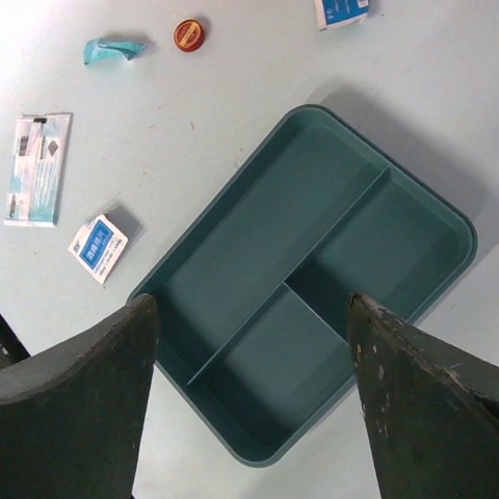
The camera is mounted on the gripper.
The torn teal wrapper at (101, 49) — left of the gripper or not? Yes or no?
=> Yes
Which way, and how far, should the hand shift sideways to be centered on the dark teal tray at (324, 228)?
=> For the dark teal tray at (324, 228): 52 millimeters right.
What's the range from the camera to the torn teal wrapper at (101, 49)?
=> 388 millimeters from the camera.
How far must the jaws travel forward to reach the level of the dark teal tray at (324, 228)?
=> Still 136 millimeters.
